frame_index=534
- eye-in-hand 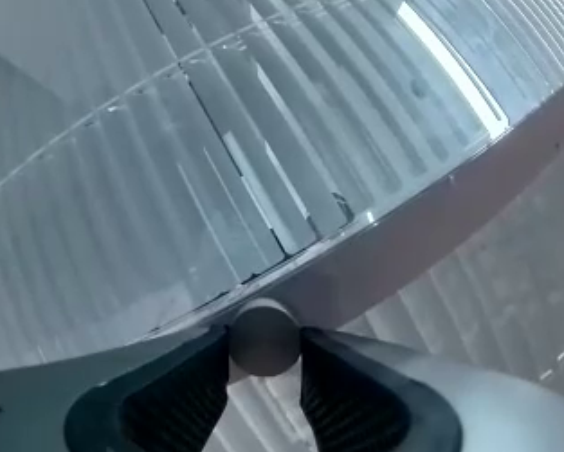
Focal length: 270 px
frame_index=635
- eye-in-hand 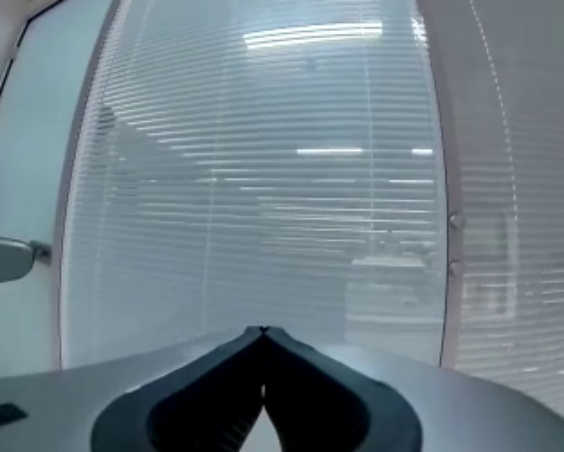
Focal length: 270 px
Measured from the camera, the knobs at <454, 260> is four hundred ninety millimetres away.
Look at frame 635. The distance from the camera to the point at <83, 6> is seven hundred seventy-three millimetres.
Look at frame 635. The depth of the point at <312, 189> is five hundred fifty-six millimetres.
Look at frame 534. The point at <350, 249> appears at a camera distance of one hundred eighteen millimetres.
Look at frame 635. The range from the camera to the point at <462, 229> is four hundred ninety millimetres.
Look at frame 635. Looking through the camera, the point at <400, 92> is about five hundred twenty-seven millimetres away.
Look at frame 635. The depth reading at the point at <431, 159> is five hundred eleven millimetres.
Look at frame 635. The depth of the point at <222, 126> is six hundred two millimetres.
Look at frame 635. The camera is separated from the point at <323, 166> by five hundred fifty-four millimetres.
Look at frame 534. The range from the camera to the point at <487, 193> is one hundred twenty-three millimetres.
